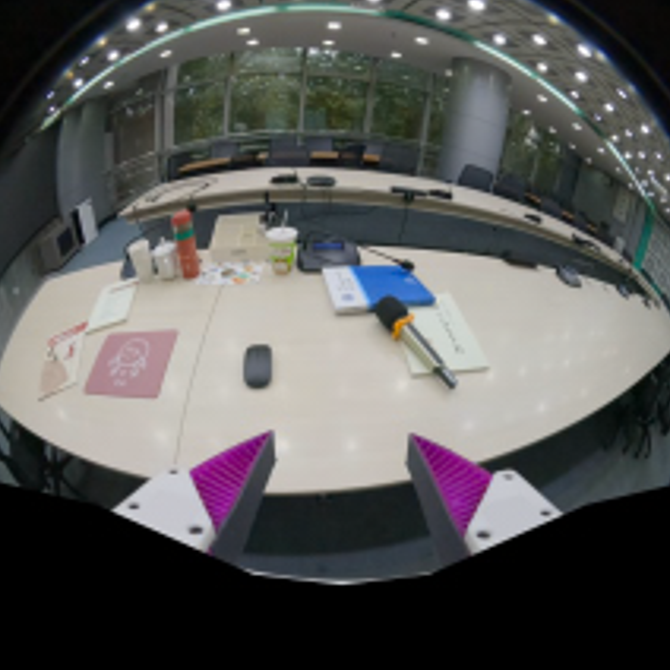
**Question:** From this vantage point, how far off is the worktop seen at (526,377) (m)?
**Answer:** It's about 0.589 m away.

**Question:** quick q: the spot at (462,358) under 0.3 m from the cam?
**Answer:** No

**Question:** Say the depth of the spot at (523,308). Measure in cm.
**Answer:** 82.7 cm, roughly.

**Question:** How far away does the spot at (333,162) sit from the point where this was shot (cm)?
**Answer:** Approximately 334.5 cm.

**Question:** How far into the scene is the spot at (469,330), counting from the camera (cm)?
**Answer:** It's about 69.1 cm away.

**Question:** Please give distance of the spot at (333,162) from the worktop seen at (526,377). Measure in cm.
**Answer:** Around 377.8 cm, point to point.

